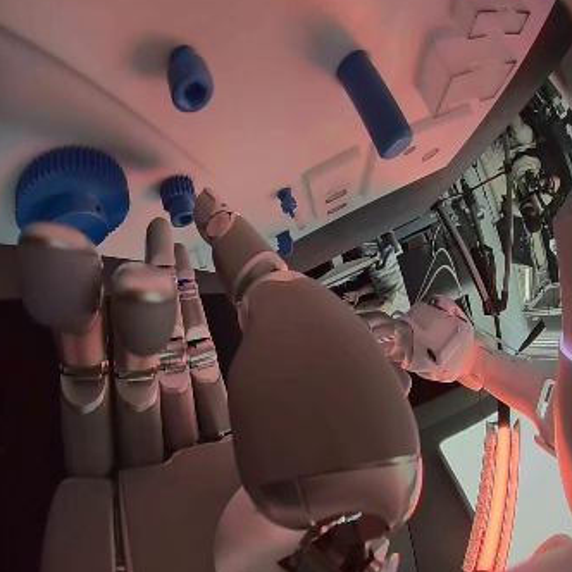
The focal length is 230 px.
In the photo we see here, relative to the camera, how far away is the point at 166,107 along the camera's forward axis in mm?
69

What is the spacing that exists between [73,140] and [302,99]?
0.105 meters

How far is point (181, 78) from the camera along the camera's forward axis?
5.1 cm

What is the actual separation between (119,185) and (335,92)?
4.44 inches

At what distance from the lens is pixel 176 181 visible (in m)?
0.120

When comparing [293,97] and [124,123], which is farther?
[293,97]

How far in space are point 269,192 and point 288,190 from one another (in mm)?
17

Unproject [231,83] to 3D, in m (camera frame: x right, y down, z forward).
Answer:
(-0.018, -0.064, 0.077)

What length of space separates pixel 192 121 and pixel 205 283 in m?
0.331

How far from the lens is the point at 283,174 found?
6.80 inches

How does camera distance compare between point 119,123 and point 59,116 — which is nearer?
point 59,116

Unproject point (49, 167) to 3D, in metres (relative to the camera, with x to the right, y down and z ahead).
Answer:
(-0.093, -0.042, 0.057)

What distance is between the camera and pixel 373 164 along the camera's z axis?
0.206m

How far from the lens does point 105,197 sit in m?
0.086

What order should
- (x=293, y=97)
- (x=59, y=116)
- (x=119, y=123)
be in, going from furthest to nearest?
(x=293, y=97), (x=119, y=123), (x=59, y=116)

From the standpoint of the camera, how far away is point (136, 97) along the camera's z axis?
58 millimetres

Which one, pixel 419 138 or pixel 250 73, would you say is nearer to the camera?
pixel 250 73

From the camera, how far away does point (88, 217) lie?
7.9cm

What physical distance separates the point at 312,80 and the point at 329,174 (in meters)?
0.103

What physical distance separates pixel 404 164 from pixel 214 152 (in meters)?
0.213

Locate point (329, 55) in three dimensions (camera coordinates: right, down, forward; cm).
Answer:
(2.2, -7.6, 8.0)

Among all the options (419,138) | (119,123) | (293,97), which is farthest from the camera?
(419,138)

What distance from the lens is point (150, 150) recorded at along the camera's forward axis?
0.310 feet
